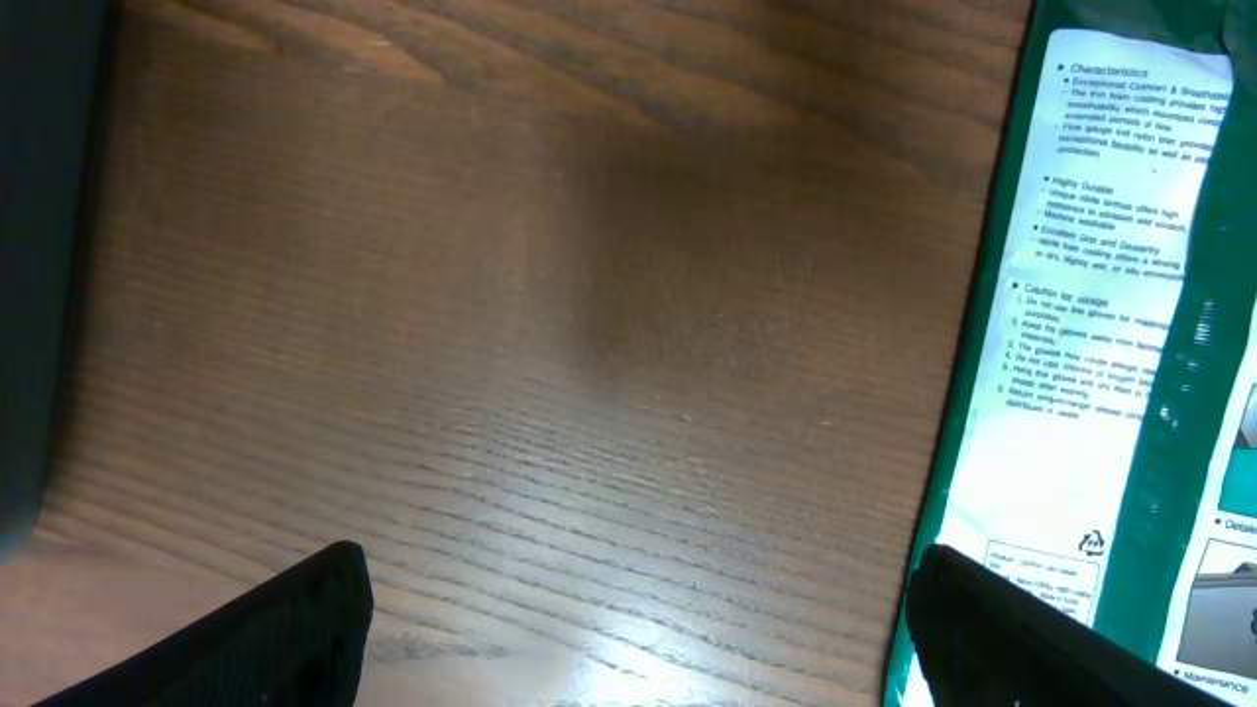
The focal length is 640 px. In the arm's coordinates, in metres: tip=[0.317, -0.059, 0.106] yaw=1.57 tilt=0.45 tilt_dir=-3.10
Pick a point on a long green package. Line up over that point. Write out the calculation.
Long green package: at (1093, 489)
Going straight down, the gripper lands at: (637, 455)
Offset right in the picture ≈ 0.138 m
Offset up in the picture ≈ -0.006 m
Picture right, in the arm's axes = (cos(yaw), sin(yaw)) = (cos(1.57), sin(1.57)) = (0.001, 1.000)
Picture up, in the arm's axes = (-sin(yaw), cos(yaw)) = (-1.000, 0.001)
Move = offset right × picture right + offset up × picture up = 0.138 × (0.001, 1.000) + (-0.006) × (-1.000, 0.001) = (0.006, 0.138) m
Target = tip + move = (0.317, -0.059) + (0.006, 0.138) = (0.323, 0.079) m
Length of the move = √(0.006² + 0.138²) = 0.138 m
Already lined up (within 0.02 m)? 0.138 ≥ 0.02, so no
